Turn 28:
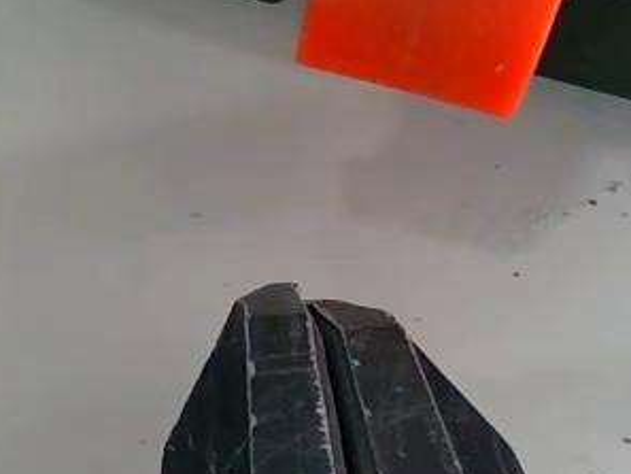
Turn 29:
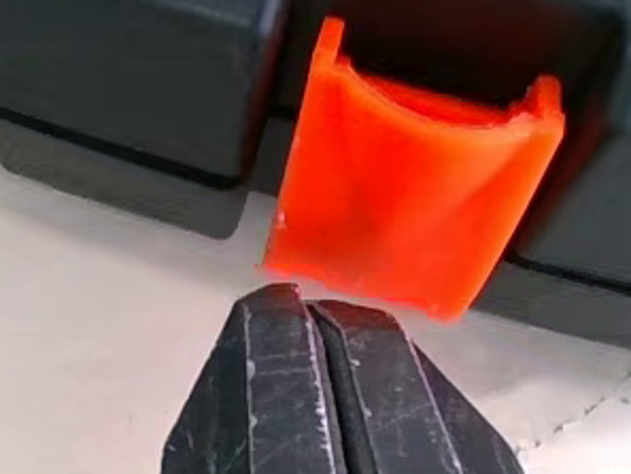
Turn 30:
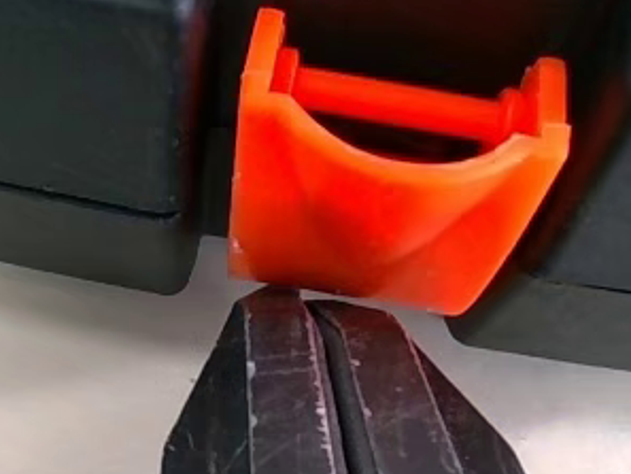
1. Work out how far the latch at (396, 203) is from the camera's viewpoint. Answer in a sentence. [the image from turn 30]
As far as I can tell, the latch at (396, 203) is 6.8 cm from the camera.
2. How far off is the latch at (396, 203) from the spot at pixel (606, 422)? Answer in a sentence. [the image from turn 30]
The distance from the spot at pixel (606, 422) to the latch at (396, 203) is 6.0 cm.
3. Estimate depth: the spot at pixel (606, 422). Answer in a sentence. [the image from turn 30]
The distance between the lens and the spot at pixel (606, 422) is 11.1 cm.
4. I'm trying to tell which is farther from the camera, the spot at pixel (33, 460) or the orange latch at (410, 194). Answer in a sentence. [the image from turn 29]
Looking at the spot at pixel (33, 460) and the orange latch at (410, 194), the one further back is the spot at pixel (33, 460).
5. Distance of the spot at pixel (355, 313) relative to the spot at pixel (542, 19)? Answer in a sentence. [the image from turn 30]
The Euclidean distance from the spot at pixel (542, 19) to the spot at pixel (355, 313) measures 3.2 cm.
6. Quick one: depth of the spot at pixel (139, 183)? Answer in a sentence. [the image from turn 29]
The range from the camera to the spot at pixel (139, 183) is 11.7 cm.
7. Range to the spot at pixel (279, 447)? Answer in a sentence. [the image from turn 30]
The range from the camera to the spot at pixel (279, 447) is 6.4 cm.
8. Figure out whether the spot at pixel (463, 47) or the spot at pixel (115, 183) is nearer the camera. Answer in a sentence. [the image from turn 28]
Between the spot at pixel (463, 47) and the spot at pixel (115, 183), the nearer to the camera turns out to be the spot at pixel (463, 47).
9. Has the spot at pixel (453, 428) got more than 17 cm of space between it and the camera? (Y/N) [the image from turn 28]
N
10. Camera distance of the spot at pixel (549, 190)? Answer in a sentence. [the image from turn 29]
The scene depth at the spot at pixel (549, 190) is 9.9 cm.
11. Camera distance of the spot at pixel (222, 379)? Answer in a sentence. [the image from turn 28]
The camera is separated from the spot at pixel (222, 379) by 7.4 cm.
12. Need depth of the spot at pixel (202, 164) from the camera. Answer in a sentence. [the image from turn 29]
As far as I can tell, the spot at pixel (202, 164) is 10.5 cm from the camera.
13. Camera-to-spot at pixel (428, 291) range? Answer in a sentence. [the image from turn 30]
The spot at pixel (428, 291) is at a depth of 8.1 cm.
